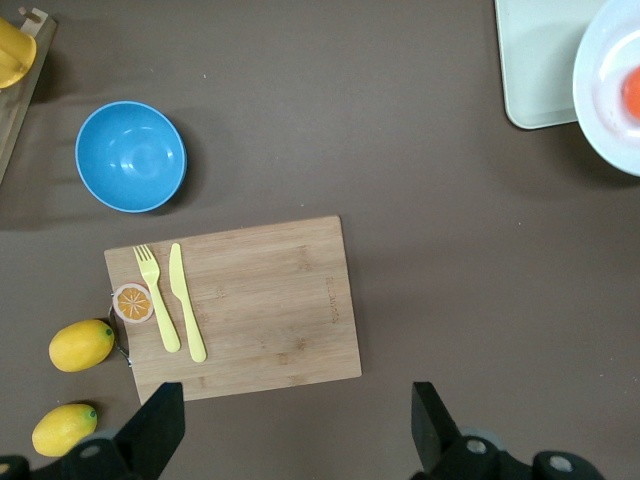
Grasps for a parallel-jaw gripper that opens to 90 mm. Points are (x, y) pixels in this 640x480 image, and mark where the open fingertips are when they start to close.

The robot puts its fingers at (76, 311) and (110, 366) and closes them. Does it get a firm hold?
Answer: Yes

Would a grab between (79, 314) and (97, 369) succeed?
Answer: Yes

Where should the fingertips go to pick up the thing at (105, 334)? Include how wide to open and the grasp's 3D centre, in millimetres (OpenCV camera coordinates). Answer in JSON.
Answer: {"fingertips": [[67, 318], [106, 366]], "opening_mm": 85, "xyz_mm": [-330, 137, 537]}

